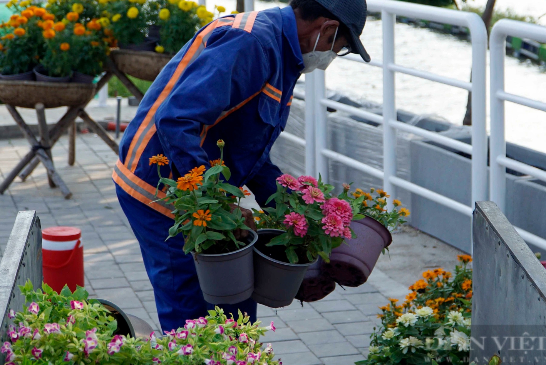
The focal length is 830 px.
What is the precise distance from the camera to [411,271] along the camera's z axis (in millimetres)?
4740

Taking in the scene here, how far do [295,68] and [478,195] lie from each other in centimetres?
201

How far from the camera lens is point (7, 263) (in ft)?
6.29

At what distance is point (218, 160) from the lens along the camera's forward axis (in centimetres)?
235

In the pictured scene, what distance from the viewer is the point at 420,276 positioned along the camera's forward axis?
4.67 metres

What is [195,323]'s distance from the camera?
1.78 metres

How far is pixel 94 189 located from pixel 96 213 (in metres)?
0.57

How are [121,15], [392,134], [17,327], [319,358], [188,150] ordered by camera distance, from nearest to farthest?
[17,327] < [188,150] < [319,358] < [392,134] < [121,15]

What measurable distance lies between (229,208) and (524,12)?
2199 centimetres

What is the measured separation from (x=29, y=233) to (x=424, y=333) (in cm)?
169

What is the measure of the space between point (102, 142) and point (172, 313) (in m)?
5.05

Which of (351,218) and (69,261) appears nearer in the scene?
(351,218)

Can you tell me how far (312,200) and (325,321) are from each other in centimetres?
200

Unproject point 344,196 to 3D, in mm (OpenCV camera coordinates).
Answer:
(223, 45, 2580)

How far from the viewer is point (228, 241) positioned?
2385 mm

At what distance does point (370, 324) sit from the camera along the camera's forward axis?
13.5 feet

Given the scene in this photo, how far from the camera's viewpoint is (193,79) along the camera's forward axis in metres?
2.45

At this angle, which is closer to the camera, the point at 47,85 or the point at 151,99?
the point at 151,99

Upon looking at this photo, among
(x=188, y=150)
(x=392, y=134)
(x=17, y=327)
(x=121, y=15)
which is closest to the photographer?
(x=17, y=327)

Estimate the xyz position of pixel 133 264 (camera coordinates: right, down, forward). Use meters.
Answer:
(-0.82, 0.48, 4.94)

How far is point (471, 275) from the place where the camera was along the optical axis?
10.9 feet

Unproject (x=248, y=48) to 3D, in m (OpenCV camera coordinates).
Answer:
(-0.08, -0.41, 2.51)

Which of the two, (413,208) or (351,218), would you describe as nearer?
(351,218)
